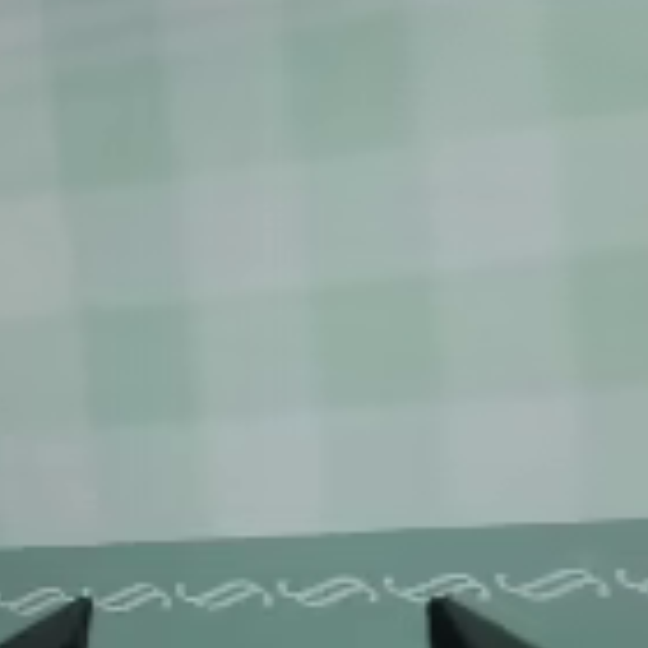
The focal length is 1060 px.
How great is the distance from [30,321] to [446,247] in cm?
14.4

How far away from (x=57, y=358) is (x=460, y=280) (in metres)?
0.139

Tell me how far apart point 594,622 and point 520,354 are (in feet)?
0.277

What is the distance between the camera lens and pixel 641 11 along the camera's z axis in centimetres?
32.9

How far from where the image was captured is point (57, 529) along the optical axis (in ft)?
1.178

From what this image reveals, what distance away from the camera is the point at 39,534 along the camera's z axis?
0.360 metres

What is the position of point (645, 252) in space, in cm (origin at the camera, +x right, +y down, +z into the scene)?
(9.5, -2.1, 32.6)

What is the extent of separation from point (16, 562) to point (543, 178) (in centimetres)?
21.8

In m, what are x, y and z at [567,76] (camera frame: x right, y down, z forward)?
(0.073, -0.074, 0.333)

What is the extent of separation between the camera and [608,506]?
1.061 feet

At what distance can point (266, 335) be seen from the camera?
1.139 feet

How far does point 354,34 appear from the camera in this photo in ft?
1.134

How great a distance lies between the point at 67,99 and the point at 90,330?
0.079m

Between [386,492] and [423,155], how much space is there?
0.350 feet

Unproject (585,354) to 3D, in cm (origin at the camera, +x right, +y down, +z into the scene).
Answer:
(7.9, 0.9, 32.8)

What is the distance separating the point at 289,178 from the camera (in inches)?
13.70

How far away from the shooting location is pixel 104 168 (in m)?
0.360

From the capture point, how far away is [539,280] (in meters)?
0.332
